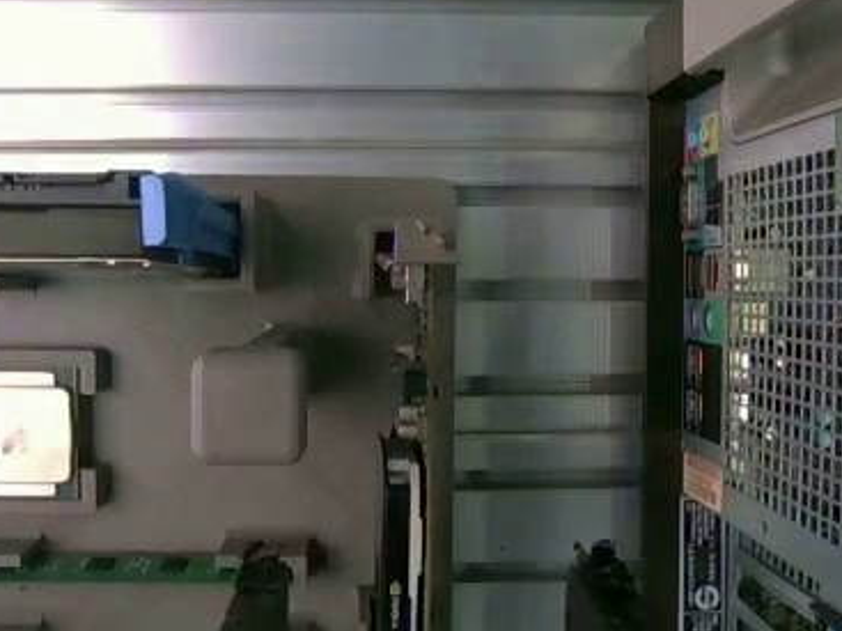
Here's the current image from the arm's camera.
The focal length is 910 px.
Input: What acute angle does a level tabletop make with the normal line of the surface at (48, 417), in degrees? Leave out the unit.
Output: 88
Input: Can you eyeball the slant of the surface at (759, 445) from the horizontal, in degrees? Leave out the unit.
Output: 89
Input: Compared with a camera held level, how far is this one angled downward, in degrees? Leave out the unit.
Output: 86
